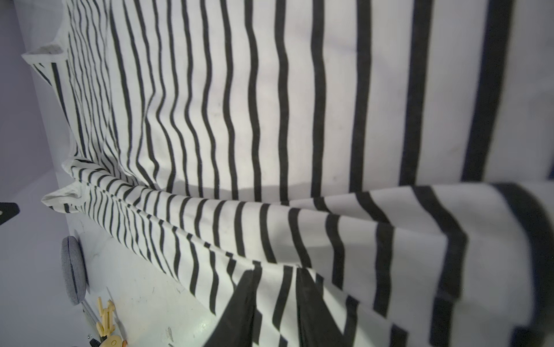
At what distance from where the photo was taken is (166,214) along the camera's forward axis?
16.1 cm

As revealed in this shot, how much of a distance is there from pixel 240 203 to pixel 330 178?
0.185 feet

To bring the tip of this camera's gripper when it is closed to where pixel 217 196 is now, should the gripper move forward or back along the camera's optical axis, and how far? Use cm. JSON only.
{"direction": "forward", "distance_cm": 4.4}

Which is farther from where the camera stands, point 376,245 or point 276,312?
point 276,312

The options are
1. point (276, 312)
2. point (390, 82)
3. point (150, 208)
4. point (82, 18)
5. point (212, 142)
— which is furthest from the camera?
point (82, 18)

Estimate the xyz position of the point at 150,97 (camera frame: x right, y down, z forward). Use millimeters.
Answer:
(-105, -56, 165)

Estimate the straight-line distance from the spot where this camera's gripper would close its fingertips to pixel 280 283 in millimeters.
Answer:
16

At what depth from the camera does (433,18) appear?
2.51 inches

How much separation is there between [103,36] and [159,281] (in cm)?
25.2

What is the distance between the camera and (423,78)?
6.8cm

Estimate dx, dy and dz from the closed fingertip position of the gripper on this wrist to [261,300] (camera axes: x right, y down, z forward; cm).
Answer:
(-0.6, 2.2, 2.0)

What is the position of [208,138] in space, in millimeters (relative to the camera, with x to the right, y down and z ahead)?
(-44, -19, 131)

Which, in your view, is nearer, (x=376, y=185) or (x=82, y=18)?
(x=376, y=185)

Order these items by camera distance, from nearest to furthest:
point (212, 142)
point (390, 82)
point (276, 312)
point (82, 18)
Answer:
point (390, 82) < point (276, 312) < point (212, 142) < point (82, 18)

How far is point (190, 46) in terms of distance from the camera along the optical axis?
128 millimetres

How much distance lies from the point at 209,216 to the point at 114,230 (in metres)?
0.198

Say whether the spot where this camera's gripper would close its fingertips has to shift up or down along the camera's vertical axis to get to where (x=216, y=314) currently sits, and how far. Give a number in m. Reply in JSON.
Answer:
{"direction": "down", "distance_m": 0.051}

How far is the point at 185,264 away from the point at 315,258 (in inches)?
4.66

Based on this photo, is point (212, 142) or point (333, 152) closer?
point (333, 152)

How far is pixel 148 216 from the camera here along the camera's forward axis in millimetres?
184

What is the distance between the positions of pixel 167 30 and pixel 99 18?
0.122m

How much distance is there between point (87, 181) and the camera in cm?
24.8

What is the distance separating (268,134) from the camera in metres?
0.107

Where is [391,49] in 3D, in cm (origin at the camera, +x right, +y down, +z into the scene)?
(4.3, -4.0, 7.1)

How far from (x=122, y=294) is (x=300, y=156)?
1.296ft

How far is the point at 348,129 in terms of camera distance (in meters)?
0.084

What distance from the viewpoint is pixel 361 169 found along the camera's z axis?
84mm
